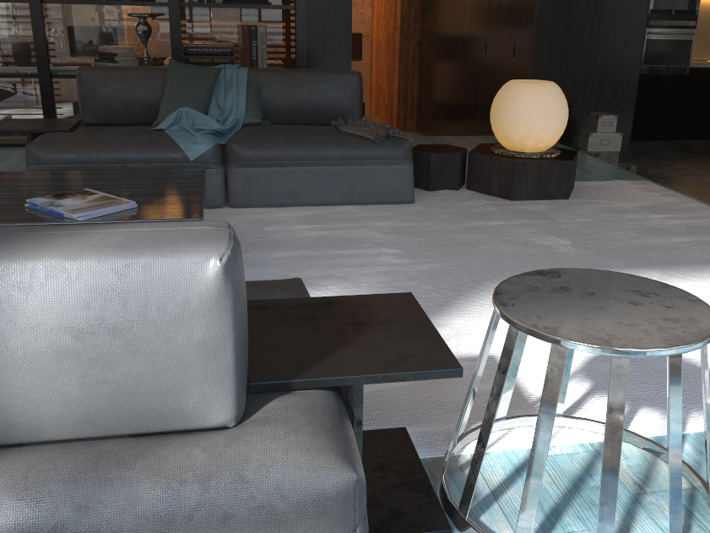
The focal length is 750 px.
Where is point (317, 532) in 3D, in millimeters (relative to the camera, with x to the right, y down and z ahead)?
(-59, 413, 1155)

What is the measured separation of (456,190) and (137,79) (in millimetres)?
1971

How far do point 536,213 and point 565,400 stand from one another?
211 cm

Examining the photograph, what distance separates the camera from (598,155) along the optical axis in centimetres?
594

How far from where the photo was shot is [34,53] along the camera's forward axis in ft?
19.0

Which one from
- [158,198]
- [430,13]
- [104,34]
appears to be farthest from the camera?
[430,13]

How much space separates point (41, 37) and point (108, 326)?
4992 millimetres

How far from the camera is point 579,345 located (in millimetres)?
1348

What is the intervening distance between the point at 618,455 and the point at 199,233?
0.86 m

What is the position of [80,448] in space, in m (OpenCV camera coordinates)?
(-0.43, 0.29, 1.17)

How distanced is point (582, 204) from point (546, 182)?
0.25 metres

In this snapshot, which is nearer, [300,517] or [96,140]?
[300,517]

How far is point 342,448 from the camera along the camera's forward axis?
122 cm

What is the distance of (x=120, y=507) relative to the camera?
1104mm

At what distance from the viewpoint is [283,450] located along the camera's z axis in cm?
118

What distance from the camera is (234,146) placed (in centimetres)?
399

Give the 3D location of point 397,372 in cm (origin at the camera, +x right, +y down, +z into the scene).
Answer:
(8, 20, 142)

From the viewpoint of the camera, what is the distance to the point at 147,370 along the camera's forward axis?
3.86 feet

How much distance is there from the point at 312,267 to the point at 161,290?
202 centimetres

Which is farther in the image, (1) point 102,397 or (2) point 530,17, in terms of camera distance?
(2) point 530,17

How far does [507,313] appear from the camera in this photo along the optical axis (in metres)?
1.47

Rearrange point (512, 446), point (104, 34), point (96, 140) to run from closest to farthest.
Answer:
point (512, 446) < point (96, 140) < point (104, 34)

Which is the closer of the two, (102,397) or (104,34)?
(102,397)
